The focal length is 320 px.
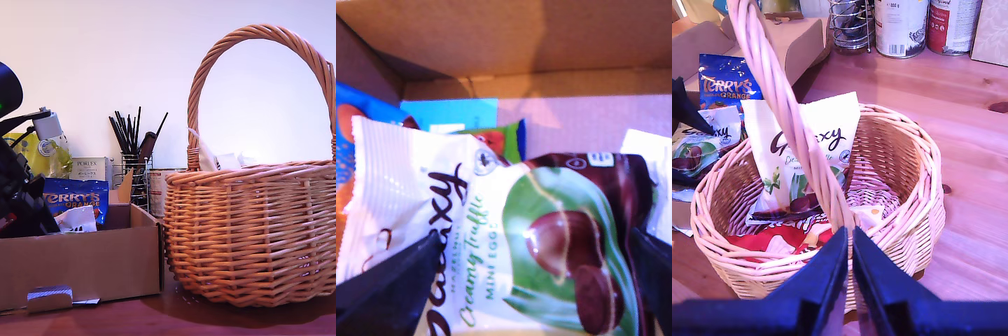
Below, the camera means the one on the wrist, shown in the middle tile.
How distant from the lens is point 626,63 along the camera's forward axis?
0.554 feet

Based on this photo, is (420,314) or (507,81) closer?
(420,314)

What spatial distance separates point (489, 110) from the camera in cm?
18.5

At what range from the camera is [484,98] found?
0.188 m

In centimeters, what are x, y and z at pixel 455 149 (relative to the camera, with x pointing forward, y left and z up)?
(13.1, 2.0, 0.8)

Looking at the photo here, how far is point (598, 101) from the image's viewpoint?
0.555 ft

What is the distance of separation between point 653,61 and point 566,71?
4.6 cm

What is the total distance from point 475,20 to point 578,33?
49 mm

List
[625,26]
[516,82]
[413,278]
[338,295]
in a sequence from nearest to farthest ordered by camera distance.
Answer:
[338,295] → [413,278] → [625,26] → [516,82]

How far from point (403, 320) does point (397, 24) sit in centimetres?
13.1

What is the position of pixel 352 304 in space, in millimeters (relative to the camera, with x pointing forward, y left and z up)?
(82, 38, -34)

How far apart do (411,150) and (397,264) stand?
0.149ft

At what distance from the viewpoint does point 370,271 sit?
0.330 ft

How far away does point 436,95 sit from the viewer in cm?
19.8

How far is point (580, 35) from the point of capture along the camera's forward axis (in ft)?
0.501

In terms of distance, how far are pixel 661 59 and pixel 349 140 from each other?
15.4cm

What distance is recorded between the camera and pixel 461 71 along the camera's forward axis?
0.192 metres

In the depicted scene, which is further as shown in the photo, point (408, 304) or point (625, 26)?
point (625, 26)

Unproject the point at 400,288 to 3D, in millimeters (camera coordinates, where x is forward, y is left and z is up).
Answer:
(102, 33, -38)

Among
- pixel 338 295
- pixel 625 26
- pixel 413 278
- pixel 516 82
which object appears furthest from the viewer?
pixel 516 82

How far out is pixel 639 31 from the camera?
14.6cm

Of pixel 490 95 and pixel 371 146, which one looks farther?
pixel 490 95

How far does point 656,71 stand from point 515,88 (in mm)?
77
